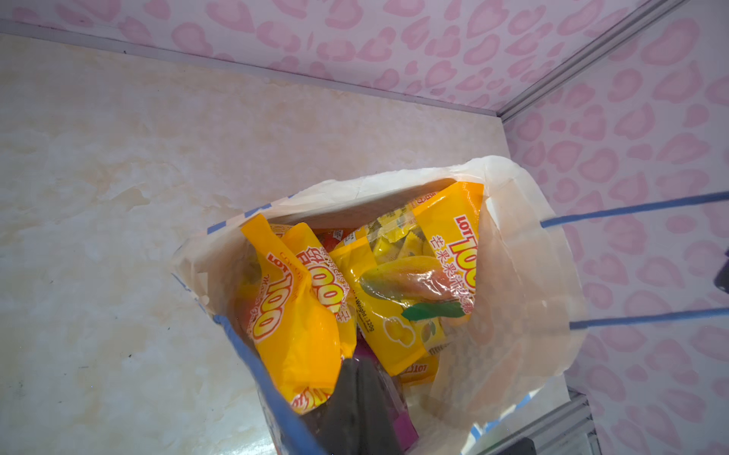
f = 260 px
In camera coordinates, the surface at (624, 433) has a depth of 57.7 cm.
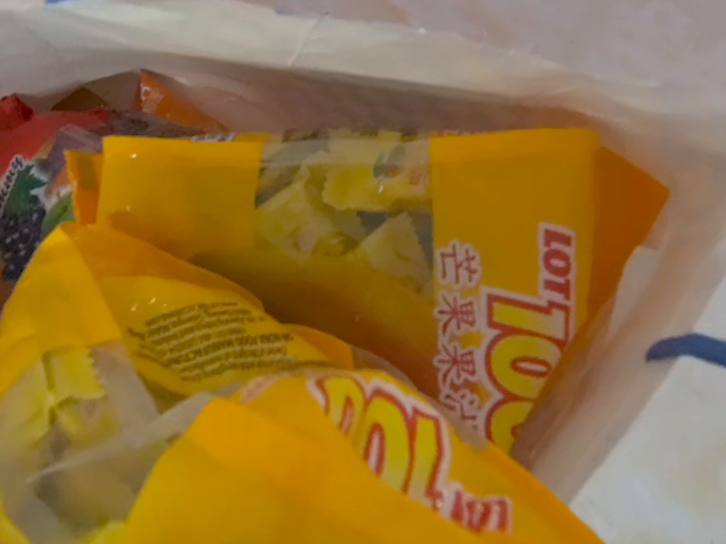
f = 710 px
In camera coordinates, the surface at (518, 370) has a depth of 18.8 cm.
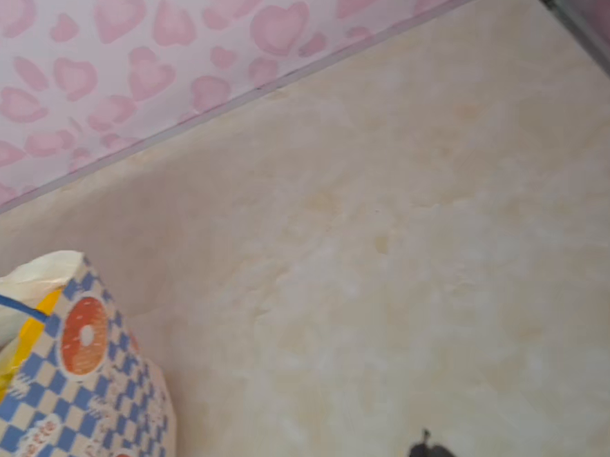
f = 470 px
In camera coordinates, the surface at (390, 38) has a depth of 60.8 cm.
